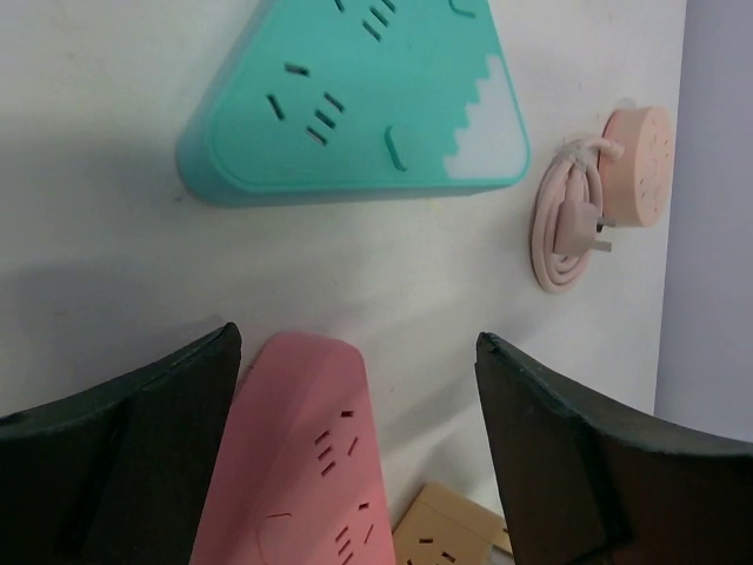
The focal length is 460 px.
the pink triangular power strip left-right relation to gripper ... left
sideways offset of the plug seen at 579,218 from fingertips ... 13.2 centimetres right
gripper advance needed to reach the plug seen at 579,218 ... 13.5 centimetres
